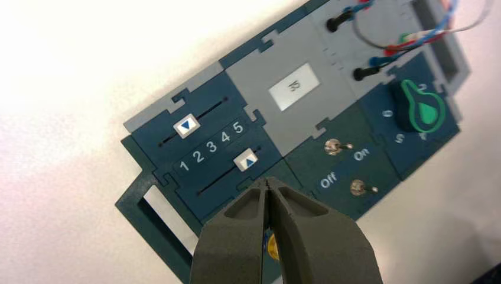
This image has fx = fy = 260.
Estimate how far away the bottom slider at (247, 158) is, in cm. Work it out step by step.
True span ≈ 2.0 cm
Edge pixels: (237, 166), (254, 153)
Apparent span = √((254 − 237)² + (166 − 153)²) = 21 px
Distance from the camera = focal length × true span ÷ apparent span = 260 × 2.0 ÷ 21 = 24.8 cm
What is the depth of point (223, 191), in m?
0.243
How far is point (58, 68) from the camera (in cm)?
27.8
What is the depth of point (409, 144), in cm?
28.8
